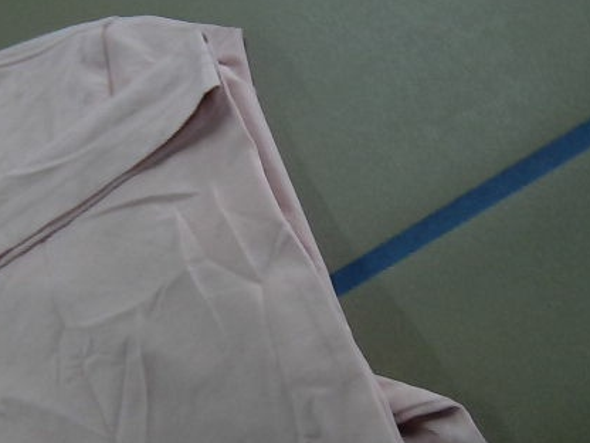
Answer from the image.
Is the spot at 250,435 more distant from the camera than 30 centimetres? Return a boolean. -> false
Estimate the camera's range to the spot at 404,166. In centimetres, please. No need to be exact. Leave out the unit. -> 26
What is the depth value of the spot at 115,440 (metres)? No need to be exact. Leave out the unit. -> 0.26
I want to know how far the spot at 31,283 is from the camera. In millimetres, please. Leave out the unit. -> 304
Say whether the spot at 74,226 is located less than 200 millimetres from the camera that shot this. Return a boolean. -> false
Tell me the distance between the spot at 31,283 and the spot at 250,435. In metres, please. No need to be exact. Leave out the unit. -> 0.13
